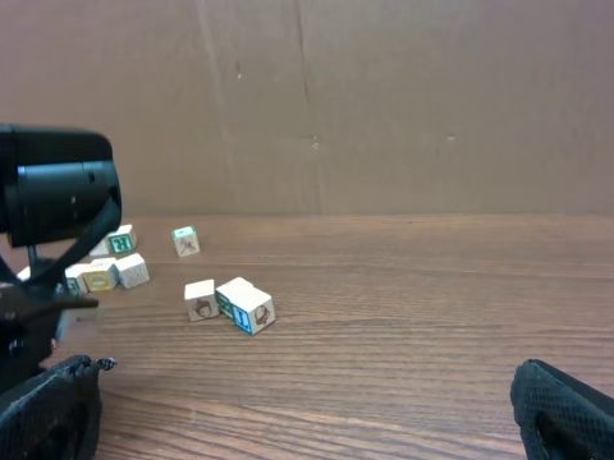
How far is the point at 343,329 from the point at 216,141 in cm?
39.1

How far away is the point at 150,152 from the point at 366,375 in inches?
21.15

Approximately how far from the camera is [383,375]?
1.118ft

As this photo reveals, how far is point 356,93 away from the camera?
0.567 meters

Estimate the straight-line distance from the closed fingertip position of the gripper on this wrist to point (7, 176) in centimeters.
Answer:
21.2

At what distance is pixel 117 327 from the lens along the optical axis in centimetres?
44.6

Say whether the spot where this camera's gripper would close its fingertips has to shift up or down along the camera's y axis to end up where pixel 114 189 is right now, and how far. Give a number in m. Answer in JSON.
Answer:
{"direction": "up", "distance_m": 0.059}

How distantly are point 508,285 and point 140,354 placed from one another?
378mm

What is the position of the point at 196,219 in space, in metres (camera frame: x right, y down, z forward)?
(-0.186, -0.018, 0.706)

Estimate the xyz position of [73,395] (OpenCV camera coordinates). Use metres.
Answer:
(-0.048, 0.034, 0.086)

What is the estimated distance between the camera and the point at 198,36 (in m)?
0.591

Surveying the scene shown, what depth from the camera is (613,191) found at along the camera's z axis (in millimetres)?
530

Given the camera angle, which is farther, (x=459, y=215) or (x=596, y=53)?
(x=459, y=215)

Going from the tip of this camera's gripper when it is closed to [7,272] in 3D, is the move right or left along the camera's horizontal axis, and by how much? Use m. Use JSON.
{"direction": "left", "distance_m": 0.192}

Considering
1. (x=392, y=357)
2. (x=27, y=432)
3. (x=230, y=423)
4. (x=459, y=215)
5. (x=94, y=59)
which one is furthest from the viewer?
(x=94, y=59)

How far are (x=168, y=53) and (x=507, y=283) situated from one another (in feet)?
1.823

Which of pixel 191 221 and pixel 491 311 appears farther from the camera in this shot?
pixel 191 221

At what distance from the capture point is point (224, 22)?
573 millimetres

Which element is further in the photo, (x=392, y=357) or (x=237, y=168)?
(x=237, y=168)

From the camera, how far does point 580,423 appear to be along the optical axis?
0.234ft

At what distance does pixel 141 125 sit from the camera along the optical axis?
2.246 ft

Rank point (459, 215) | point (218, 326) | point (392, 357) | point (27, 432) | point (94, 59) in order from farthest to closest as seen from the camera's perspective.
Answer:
point (94, 59) → point (459, 215) → point (218, 326) → point (392, 357) → point (27, 432)

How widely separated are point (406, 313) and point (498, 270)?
12.9cm

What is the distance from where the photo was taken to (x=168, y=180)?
2.347 feet

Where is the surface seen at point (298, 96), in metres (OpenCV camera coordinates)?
(-0.012, -0.190, 0.589)

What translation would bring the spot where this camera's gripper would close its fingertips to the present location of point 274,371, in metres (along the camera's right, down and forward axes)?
(-0.030, 0.088, 0.265)

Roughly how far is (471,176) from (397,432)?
393 mm
